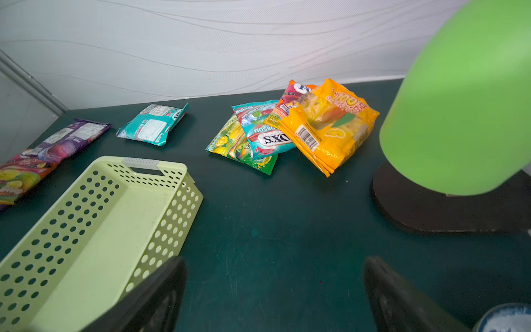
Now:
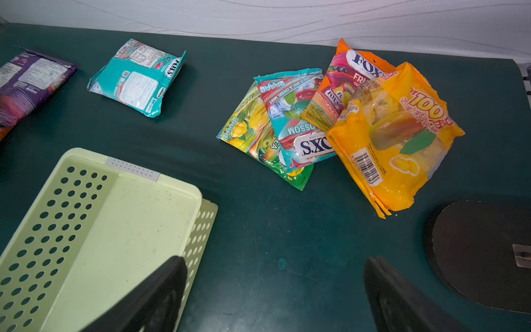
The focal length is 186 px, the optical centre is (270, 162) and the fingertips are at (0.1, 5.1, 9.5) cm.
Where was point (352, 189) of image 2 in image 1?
[309, 168]
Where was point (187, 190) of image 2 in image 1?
[176, 166]
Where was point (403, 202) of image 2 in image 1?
[339, 159]
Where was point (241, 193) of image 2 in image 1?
[222, 185]
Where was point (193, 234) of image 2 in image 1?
[178, 199]
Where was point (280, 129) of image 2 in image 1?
[249, 130]
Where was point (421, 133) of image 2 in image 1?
[345, 115]
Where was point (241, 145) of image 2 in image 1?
[222, 151]
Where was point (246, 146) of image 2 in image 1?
[226, 150]
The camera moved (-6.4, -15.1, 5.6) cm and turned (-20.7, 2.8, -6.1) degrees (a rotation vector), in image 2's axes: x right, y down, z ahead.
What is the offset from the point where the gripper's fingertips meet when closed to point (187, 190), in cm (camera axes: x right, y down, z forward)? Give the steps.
In image 1: (176, 166)
Lens distortion: small
Without the rotation = (176, 166) rotated by (20.7, -2.8, 6.1) degrees = (161, 83)
Parallax in y = 83 − 190 = -107 px
Pixels from centre = 83 − 162 = -79 px
Depth = (focal length × move down − pixels from centre × move ahead) ÷ parallax = (186 × (-15.1) − (-79) × 5.6) ÷ (-107) = (-2808.6 − (-442.4)) ÷ (-107) = -2366.2 ÷ (-107) = 22.1 cm
Right of the camera ≈ -9.9 cm
Down from the camera ≈ 3.1 cm
Offset = (right, down, depth) − fingertips = (-9.9, 3.1, 22.1) − (0.1, 5.1, 9.5) = (-10.0, -2.0, 12.6) cm
Is that point where the fingertips would close? no
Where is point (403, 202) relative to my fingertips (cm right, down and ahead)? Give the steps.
In image 1: (339, 159)
Lens distortion: small
Without the rotation = (339, 159) rotated by (20.7, -2.8, 6.1) degrees = (337, 97)
Parallax in y = 97 − 202 = -105 px
Pixels from centre = 97 − 162 = -65 px
Depth = (focal length × move down − pixels from centre × move ahead) ÷ parallax = (186 × (-15.1) − (-65) × 5.6) ÷ (-105) = (-2808.6 − (-364)) ÷ (-105) = -2444.6 ÷ (-105) = 23.3 cm
Right of the camera ≈ 16.6 cm
Down from the camera ≈ 4.6 cm
Offset = (right, down, depth) − fingertips = (16.6, 4.6, 23.3) − (0.1, 5.1, 9.5) = (16.5, -0.5, 13.8) cm
Is that point where the fingertips would close? no
